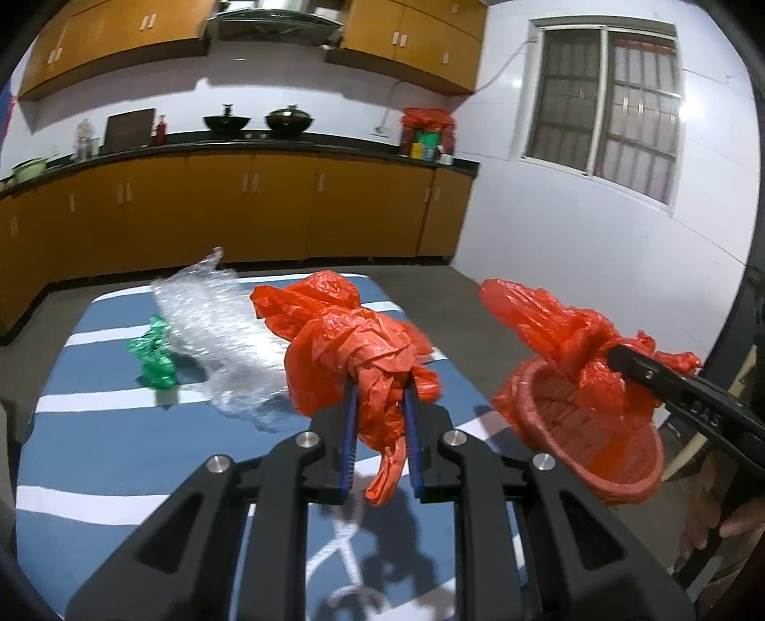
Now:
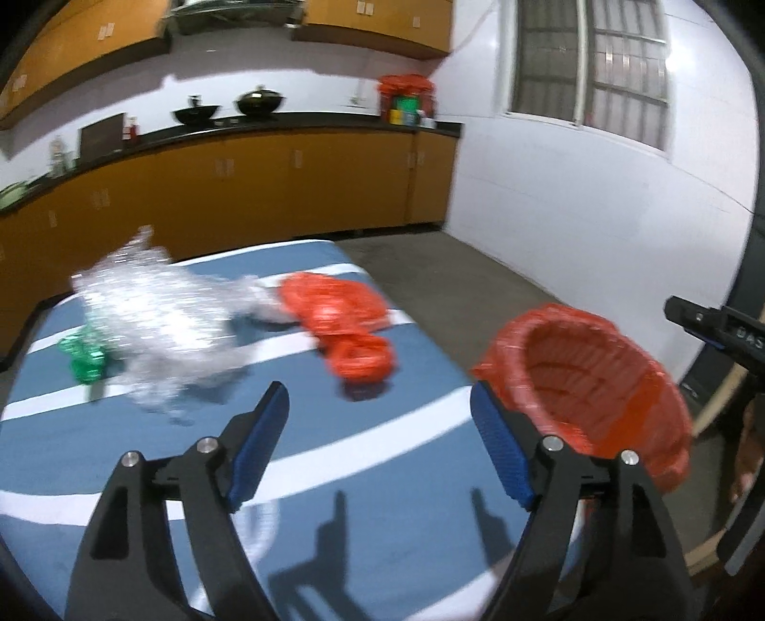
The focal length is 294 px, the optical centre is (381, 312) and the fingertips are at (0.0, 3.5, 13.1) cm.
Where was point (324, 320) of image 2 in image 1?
[391, 353]
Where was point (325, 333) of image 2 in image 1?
[391, 362]
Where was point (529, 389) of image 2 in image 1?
[536, 419]
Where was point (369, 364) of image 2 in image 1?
[426, 390]
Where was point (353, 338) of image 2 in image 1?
[412, 369]
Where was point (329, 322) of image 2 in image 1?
[393, 354]
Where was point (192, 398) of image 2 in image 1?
[277, 408]
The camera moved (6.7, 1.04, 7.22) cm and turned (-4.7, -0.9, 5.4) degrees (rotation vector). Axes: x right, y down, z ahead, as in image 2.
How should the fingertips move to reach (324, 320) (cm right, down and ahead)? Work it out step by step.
In image 1: (391, 353)
Lens distortion: small
Without the rotation = (391, 353) rotated by (4.7, 0.9, -5.4) degrees = (398, 327)
Disparity in x = 398 - 324 = 74 px
Pixels from centre = 398 - 381 = 17 px
Depth = (focal length * move right - pixels from centre * move ahead) / disparity = (294 * 6.7 - 17 * 7.22) / 74 = (1969.8 - 122.74) / 74 = 1847.06 / 74 = 25.0 cm
Right of the camera = (x - centre x) * depth / focal length = (324 - 381) * 25.0 / 294 = -4.8 cm
Down from the camera = (y - centre y) * depth / focal length = (320 - 312) * 25.0 / 294 = 0.7 cm
Offset = (right, down, depth) - fingertips = (-4.8, 0.7, 25.0) - (0.0, 3.5, 13.1) = (-4.8, -2.8, 11.9) cm
Would the fingertips close on that exact spot? no
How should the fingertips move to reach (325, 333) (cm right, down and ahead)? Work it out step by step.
In image 1: (391, 362)
Lens distortion: small
Without the rotation = (391, 362) rotated by (4.7, 0.9, -5.4) degrees = (399, 336)
Disparity in x = 399 - 325 = 74 px
Pixels from centre = 399 - 381 = 18 px
Depth = (focal length * move right - pixels from centre * move ahead) / disparity = (294 * 6.7 - 18 * 7.22) / 74 = (1969.8 - 129.96) / 74 = 1839.84 / 74 = 24.9 cm
Right of the camera = (x - centre x) * depth / focal length = (325 - 381) * 24.9 / 294 = -4.7 cm
Down from the camera = (y - centre y) * depth / focal length = (333 - 312) * 24.9 / 294 = 1.8 cm
Offset = (right, down, depth) - fingertips = (-4.7, 1.8, 24.9) - (0.0, 3.5, 13.1) = (-4.7, -1.7, 11.8) cm
Would the fingertips close on that exact spot? no
